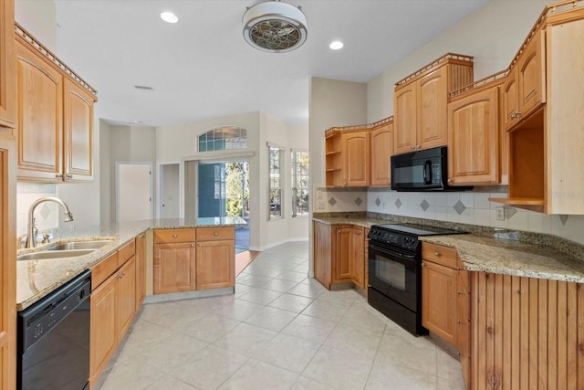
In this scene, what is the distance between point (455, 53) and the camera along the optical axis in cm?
274

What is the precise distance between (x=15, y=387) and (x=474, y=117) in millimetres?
3061

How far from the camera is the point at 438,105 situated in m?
2.47

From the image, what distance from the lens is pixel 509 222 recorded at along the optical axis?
2.22 m

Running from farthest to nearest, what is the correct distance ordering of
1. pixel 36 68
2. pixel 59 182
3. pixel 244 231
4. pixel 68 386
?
pixel 244 231
pixel 59 182
pixel 36 68
pixel 68 386

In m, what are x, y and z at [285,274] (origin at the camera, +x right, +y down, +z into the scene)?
(-0.11, 1.23, 4.24)

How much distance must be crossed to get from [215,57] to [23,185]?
7.86 ft

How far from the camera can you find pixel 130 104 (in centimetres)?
525

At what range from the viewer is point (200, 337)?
2.41 meters

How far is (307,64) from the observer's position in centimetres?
362

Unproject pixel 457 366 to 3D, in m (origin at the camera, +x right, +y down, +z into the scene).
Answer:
(1.20, 1.24, 1.99)

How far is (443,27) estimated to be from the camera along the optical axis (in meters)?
2.81

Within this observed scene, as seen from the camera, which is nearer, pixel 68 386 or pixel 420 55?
pixel 68 386

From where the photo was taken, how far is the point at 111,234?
2576mm

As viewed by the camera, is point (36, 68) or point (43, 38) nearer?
point (36, 68)

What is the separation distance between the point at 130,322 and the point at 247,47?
313 cm

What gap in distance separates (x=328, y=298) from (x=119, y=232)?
238cm

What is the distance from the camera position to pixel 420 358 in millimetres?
2090

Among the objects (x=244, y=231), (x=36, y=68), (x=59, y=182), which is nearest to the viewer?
(x=36, y=68)

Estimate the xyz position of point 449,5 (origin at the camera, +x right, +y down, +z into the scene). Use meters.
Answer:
(1.41, -1.70, 2.46)

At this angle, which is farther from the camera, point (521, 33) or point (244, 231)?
point (244, 231)

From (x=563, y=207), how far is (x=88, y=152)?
3310mm

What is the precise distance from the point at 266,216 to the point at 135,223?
299cm
